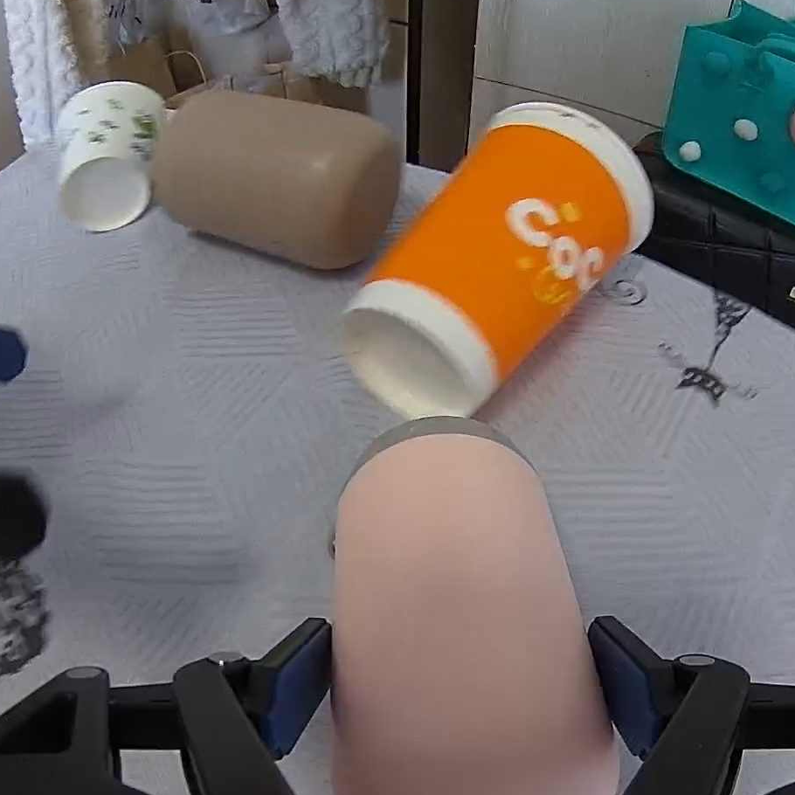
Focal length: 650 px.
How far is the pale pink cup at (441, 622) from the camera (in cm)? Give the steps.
Physical size ≈ 5.2 cm
Edge pixels: (332, 624), (585, 621)
Apparent size = √((585 - 332)² + (624 - 621)²) = 253 px
Distance = focal length · physical size / apparent size = 650 · 5.2 / 253 = 13.4 cm
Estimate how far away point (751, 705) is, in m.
0.085
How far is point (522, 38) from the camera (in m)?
0.775
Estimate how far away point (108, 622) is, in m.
0.197
